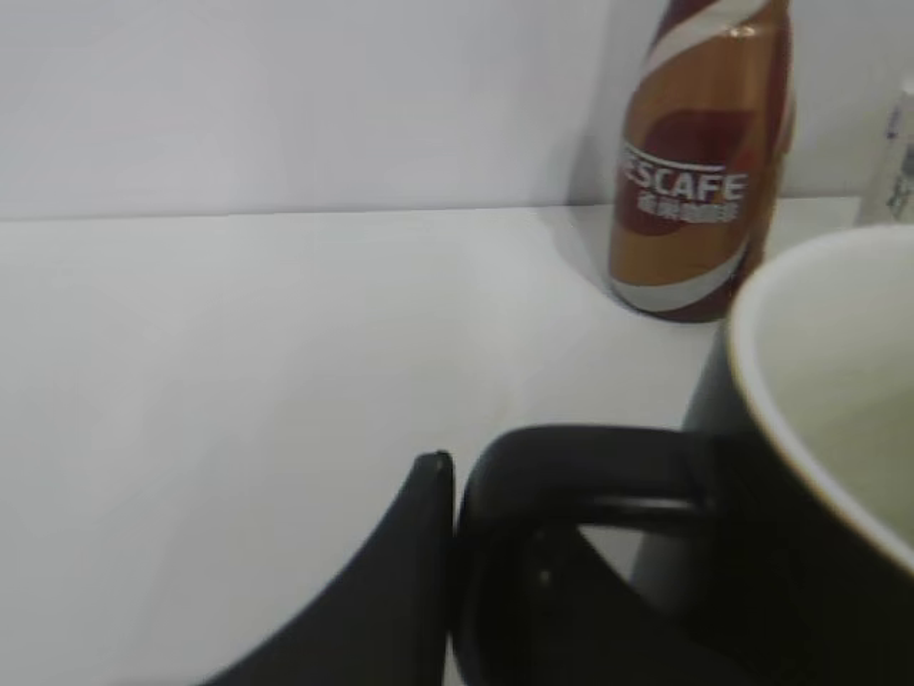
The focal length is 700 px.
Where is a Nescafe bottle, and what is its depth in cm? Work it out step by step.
Pixel: (701, 156)
Edge pixels: (621, 147), (781, 167)
Size in pixels = sqrt((781 - 621)^2 + (167 - 147)^2) = 161 px
Real size: about 5.2 cm
Distance from the camera = focal length * real size / size in pixels = 700 * 5.2 / 161 = 22.6 cm
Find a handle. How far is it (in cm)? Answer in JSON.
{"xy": [587, 485], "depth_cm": 8.0}
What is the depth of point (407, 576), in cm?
8.1
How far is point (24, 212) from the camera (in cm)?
34.3
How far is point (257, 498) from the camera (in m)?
0.20
